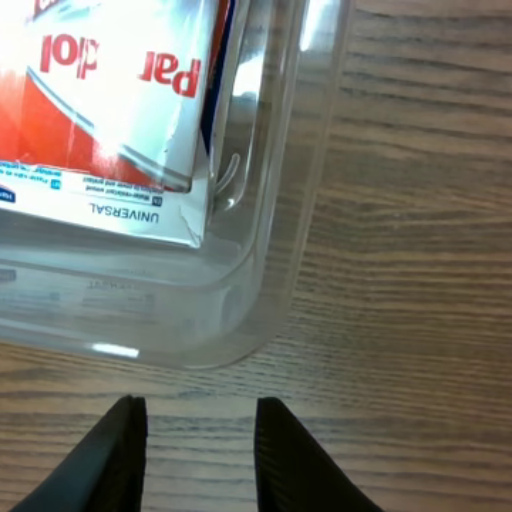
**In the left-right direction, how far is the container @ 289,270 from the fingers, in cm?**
3.9 cm to the right.

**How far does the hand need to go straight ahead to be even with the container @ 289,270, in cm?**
Approximately 9.8 cm.

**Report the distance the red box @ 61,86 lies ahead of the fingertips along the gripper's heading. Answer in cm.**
Approximately 7.6 cm.

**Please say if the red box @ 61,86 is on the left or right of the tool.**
Left.

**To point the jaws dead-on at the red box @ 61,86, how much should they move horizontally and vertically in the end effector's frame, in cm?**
4.0 cm to the left; 6.0 cm up.

